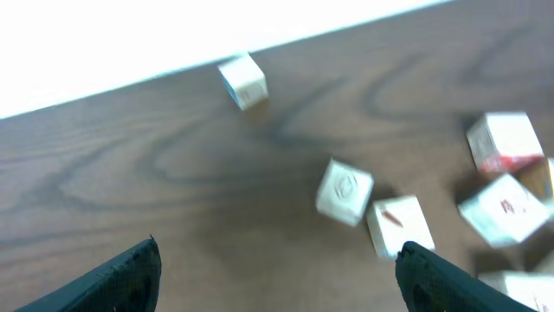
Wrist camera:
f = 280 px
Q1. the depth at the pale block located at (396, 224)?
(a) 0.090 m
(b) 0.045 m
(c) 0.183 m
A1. c

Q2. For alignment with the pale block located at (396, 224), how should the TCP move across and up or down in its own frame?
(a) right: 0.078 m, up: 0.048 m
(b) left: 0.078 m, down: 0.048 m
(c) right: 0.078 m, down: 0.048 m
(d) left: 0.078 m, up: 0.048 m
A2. c

